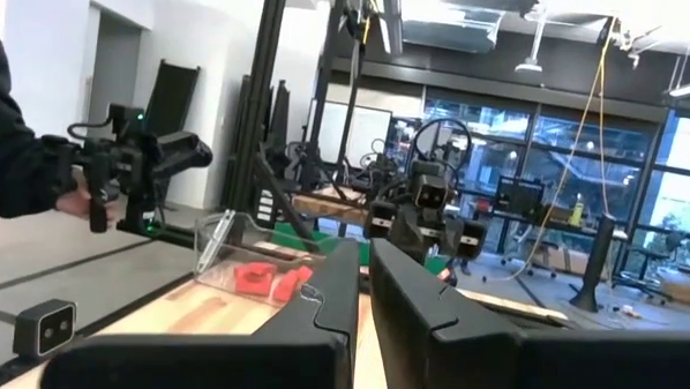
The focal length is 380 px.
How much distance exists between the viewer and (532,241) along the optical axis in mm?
4667

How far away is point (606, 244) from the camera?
12.922 feet

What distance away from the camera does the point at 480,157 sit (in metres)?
4.760

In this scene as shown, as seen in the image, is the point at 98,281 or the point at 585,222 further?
the point at 585,222

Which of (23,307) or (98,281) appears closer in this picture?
(23,307)

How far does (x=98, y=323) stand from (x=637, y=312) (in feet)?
17.032

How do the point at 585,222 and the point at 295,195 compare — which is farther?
the point at 585,222

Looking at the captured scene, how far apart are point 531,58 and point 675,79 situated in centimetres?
179.2

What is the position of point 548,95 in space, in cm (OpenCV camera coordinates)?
(250.2, -122.0, 463.6)

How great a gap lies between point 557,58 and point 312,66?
3008mm

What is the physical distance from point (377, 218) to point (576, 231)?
469.9 cm

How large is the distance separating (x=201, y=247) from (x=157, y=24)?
4.597 m

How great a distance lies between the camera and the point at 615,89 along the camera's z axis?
4.543 metres

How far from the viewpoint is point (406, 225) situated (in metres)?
0.562

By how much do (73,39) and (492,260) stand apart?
5.240 metres

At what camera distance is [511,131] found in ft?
15.472

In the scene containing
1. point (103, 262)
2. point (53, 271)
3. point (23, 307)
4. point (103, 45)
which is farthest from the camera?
point (103, 45)

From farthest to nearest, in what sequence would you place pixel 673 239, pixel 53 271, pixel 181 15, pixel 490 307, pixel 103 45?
pixel 673 239, pixel 181 15, pixel 103 45, pixel 53 271, pixel 490 307

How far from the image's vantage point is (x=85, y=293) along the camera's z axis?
6.650 feet

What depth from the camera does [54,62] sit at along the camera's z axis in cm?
345.7

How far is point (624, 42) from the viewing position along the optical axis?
4.264m

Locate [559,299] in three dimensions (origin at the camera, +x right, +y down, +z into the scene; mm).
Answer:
(2289, 1124, 4037)

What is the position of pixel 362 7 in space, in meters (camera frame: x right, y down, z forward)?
(0.176, -1.859, 3.716)
